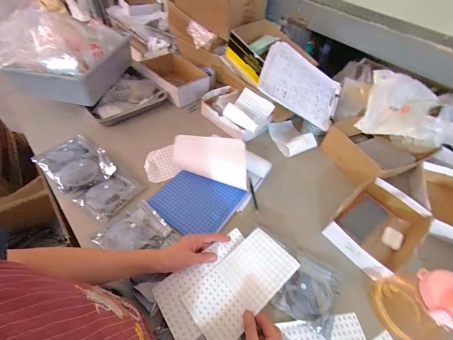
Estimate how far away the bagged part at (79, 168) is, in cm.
64.2
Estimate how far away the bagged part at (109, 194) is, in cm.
59.7
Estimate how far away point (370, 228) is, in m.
0.545
